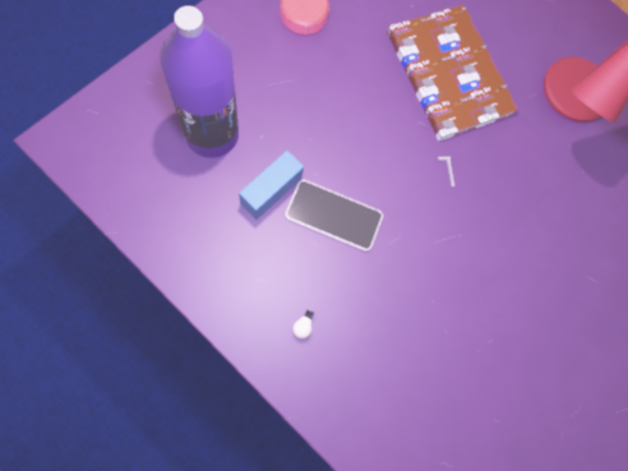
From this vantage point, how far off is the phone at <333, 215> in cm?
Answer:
approx. 89.6 centimeters
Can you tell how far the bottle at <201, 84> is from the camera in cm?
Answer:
approx. 68.2 centimeters
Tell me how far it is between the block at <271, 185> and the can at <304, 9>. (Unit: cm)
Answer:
approx. 33.7 centimeters
